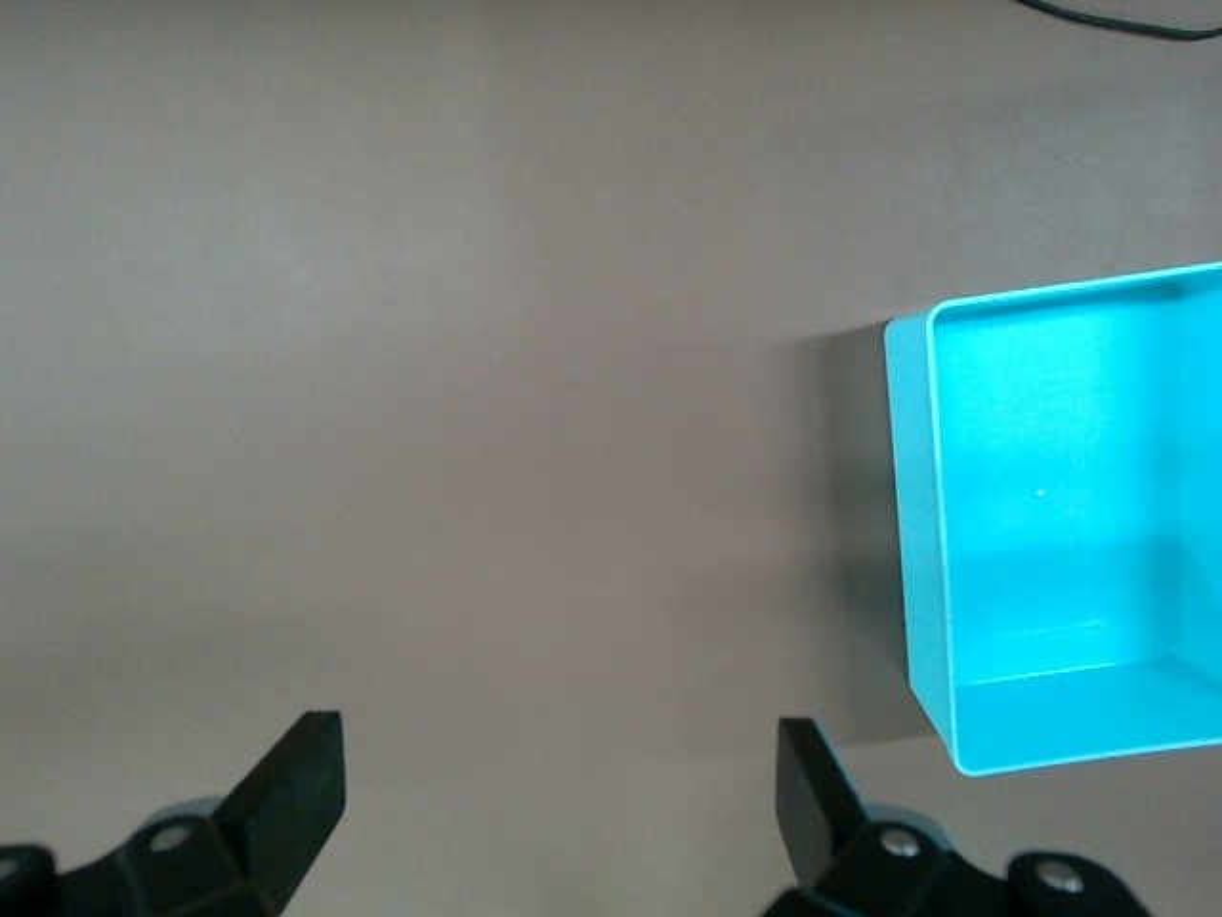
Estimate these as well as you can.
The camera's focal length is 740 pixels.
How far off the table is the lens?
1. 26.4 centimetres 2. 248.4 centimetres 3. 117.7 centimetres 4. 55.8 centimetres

4

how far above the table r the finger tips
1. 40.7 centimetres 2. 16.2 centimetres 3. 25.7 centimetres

1

